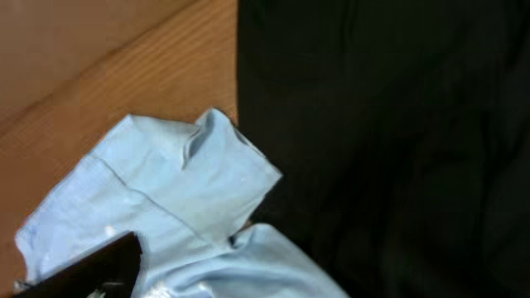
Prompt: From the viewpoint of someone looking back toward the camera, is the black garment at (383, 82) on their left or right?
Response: left

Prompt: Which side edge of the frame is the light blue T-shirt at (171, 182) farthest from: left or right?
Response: right

